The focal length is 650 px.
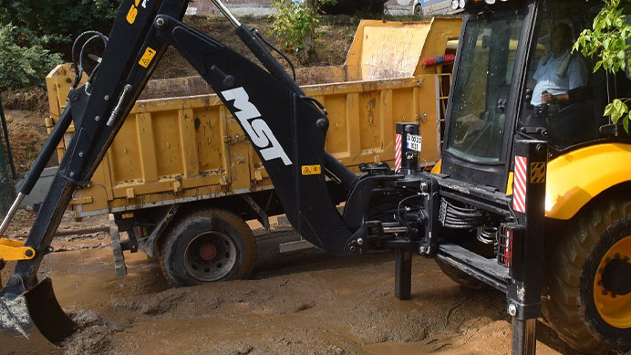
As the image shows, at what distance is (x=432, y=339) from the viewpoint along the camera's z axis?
4.82 m

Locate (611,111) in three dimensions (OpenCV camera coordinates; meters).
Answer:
(1.76, -0.39, 3.74)

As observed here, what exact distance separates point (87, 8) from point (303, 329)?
375 inches

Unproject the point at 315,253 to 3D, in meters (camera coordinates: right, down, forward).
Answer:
(0.01, 0.82, 7.17)

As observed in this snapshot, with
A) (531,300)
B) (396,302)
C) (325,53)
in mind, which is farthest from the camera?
(325,53)

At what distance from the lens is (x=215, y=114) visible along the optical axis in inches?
238

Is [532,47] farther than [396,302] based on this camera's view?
No

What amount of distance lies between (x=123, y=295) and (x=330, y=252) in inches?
94.1

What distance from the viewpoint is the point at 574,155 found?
4145mm

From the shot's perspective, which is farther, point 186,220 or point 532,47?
point 186,220

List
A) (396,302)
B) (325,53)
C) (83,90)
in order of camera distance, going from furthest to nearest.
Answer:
(325,53) → (396,302) → (83,90)

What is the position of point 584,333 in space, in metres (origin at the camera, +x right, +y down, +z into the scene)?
(1.73, 1.01, 4.11)

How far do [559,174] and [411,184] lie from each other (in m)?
1.11

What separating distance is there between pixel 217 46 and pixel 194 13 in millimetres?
13390

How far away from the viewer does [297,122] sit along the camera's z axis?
4.63 meters

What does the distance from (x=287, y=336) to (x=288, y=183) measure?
112 cm

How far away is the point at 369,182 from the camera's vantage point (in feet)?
15.7

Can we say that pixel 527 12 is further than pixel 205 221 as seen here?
No

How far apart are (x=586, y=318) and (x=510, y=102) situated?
1.48m

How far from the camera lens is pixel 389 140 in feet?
22.5

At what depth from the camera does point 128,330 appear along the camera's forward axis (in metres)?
5.13

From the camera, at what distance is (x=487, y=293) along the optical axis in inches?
220

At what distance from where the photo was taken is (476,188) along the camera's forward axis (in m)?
4.36
